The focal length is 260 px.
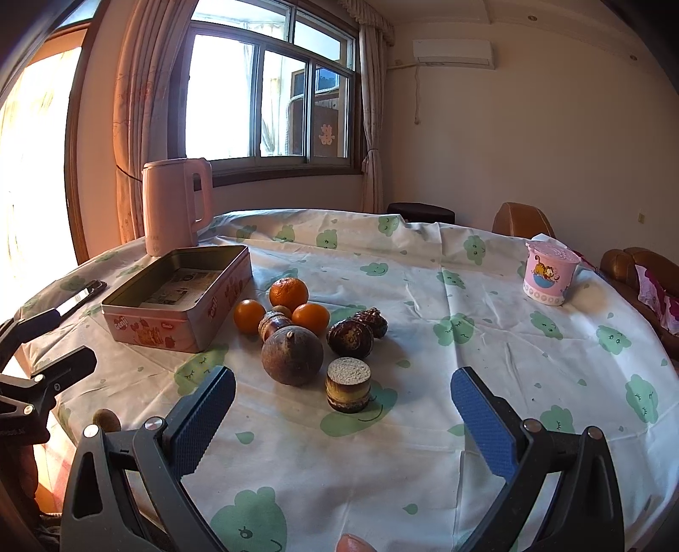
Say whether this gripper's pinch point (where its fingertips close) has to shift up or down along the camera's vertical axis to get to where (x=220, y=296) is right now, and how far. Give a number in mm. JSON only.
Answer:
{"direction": "up", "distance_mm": 32}

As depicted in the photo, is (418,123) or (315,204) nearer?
(315,204)

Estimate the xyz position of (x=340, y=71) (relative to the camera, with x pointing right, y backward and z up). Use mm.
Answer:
(-19, -1696, 1960)

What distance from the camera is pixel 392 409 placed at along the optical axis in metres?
0.180

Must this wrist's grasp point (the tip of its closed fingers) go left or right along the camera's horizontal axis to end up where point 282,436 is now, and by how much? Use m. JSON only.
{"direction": "left", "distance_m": 0.042}

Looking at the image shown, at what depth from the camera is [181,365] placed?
0.207 m

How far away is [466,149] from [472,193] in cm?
43.4

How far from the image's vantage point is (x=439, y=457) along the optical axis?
139 millimetres

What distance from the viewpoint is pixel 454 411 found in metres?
0.172

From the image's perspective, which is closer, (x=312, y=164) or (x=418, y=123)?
(x=312, y=164)

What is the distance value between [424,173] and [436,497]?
2647 mm

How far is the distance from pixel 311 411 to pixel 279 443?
0.036 metres

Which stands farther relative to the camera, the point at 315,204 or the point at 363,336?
the point at 315,204

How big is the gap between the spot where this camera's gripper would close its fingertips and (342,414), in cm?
7.1

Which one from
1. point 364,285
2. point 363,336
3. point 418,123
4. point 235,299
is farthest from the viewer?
point 418,123

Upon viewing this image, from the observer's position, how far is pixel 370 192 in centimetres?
234.2

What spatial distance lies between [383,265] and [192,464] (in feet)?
1.341

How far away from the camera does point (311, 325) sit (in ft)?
0.811

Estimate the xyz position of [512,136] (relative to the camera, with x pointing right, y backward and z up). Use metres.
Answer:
(1.528, -1.661, 1.405)

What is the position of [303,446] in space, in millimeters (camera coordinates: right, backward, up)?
(-26, -150, -102)

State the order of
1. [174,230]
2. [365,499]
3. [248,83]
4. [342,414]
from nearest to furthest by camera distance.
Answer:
1. [365,499]
2. [342,414]
3. [174,230]
4. [248,83]

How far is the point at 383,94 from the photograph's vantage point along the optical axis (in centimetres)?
199.1

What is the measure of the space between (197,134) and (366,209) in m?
1.706

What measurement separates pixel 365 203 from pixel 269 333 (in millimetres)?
2387

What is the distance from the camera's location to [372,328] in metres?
0.241

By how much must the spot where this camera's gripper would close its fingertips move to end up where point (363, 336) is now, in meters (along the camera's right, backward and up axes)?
(0.017, -0.093, -0.001)

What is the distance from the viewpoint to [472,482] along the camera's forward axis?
0.117 m
